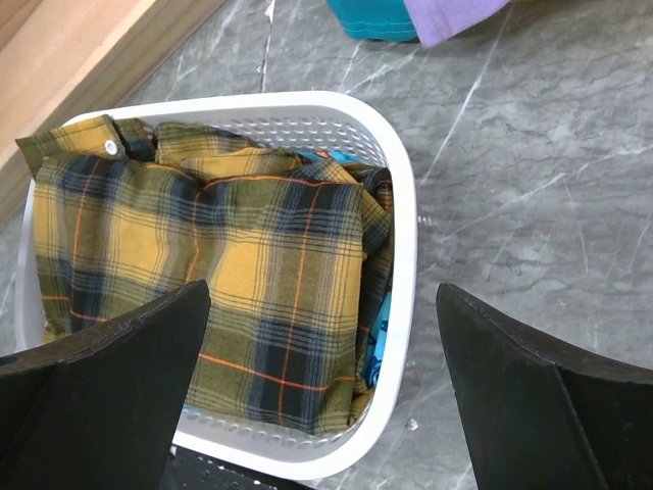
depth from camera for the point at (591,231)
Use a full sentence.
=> The estimated depth of the point at (591,231) from the camera is 26.2 centimetres.
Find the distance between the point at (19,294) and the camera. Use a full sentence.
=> The camera's distance to the point at (19,294) comes out to 35.8 centimetres.
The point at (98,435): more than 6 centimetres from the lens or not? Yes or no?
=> yes
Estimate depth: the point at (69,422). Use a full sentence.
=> The point at (69,422) appears at a camera distance of 7.4 centimetres.
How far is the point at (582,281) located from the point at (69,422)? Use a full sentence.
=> The distance of the point at (582,281) from the point at (69,422) is about 28.4 centimetres.
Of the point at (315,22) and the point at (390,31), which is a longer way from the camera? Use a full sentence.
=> Checking the point at (315,22) against the point at (390,31), the farther from the camera turns out to be the point at (315,22).
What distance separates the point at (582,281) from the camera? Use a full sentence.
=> The z-distance from the camera to the point at (582,281) is 26.2 centimetres.
